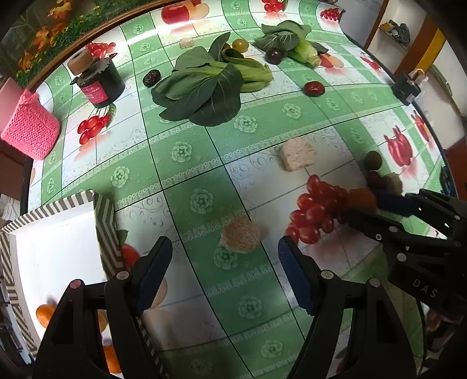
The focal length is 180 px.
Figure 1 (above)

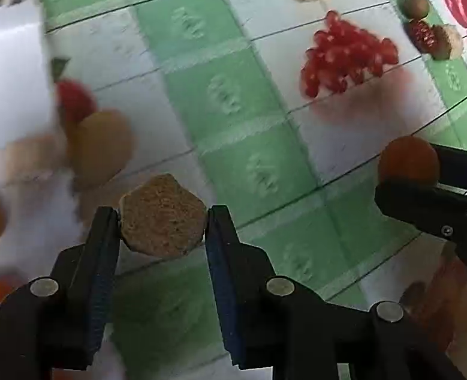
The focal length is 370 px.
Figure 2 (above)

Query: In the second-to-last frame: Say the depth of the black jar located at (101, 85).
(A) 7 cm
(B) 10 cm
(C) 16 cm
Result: C
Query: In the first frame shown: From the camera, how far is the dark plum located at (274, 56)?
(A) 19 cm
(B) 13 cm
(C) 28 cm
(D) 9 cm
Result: A
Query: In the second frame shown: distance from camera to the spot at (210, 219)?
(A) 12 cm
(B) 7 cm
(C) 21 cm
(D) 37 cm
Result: A
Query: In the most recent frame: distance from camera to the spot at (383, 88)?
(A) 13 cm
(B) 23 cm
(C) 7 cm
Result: B
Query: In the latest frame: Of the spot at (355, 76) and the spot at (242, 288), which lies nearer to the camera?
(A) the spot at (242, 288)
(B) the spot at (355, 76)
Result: A
